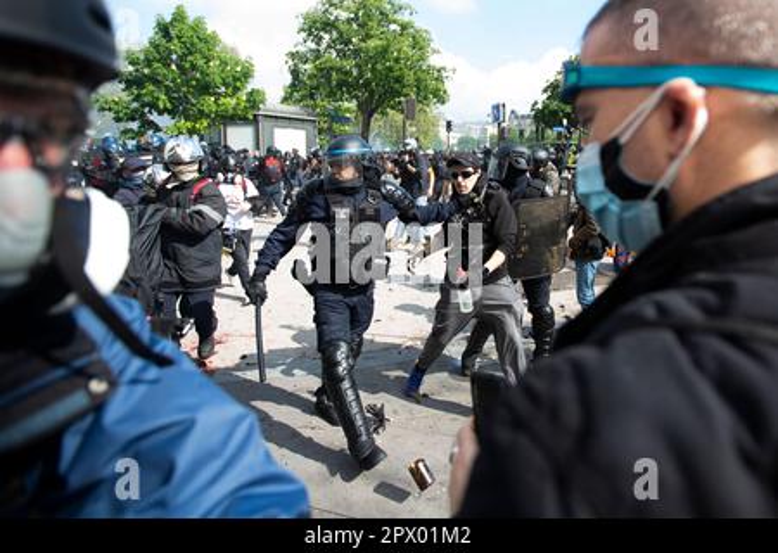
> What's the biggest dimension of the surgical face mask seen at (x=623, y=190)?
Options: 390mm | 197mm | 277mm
197mm
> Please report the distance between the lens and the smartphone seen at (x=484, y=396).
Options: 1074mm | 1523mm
1074mm
